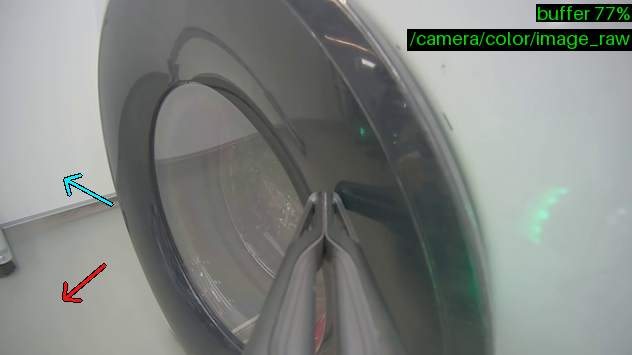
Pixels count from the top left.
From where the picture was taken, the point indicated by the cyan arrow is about 36.7 in away.
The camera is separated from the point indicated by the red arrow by 25.3 in.
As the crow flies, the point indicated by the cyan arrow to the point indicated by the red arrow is 21.7 in.
